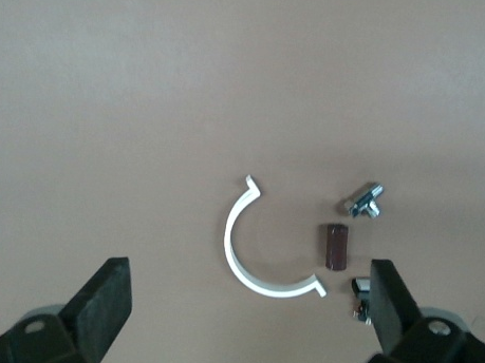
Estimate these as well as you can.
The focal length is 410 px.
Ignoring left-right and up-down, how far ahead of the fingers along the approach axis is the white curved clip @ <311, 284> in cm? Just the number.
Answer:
40.0
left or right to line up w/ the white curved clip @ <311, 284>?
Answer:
right
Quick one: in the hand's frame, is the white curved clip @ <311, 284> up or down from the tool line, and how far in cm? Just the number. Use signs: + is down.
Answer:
+19.6
